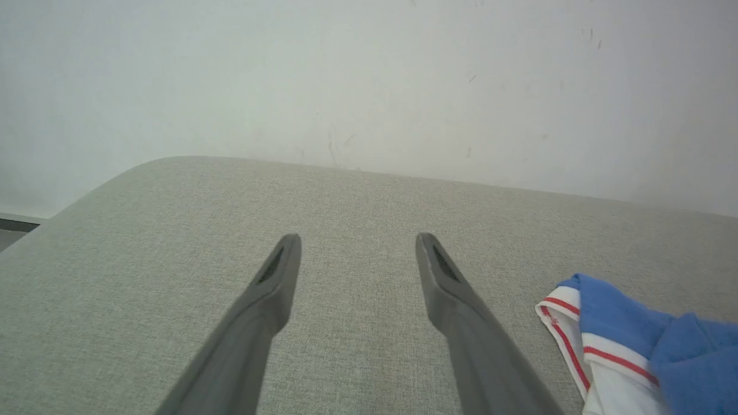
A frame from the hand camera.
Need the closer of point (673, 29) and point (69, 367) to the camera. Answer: Point (69, 367)
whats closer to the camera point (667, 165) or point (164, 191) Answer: Point (164, 191)
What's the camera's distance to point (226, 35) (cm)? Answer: ~50.1 centimeters
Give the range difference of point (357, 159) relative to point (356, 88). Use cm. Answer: ~8.1 centimeters
